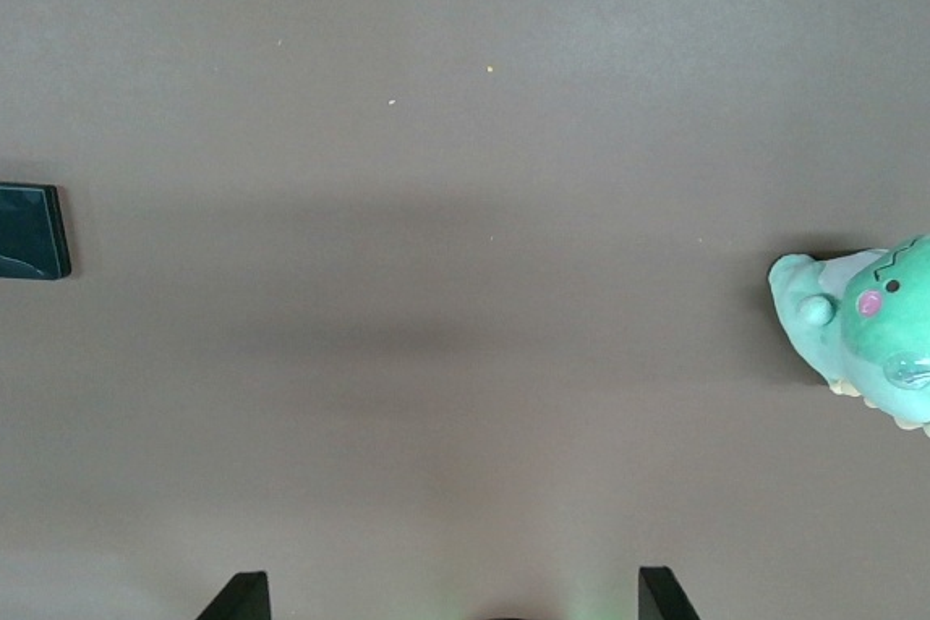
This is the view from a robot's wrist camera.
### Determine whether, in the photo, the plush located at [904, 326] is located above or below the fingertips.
above

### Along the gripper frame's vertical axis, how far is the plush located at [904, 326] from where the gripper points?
up by 5.0 centimeters

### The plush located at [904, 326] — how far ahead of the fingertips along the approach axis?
22.7 centimeters

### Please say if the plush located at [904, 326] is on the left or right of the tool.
right

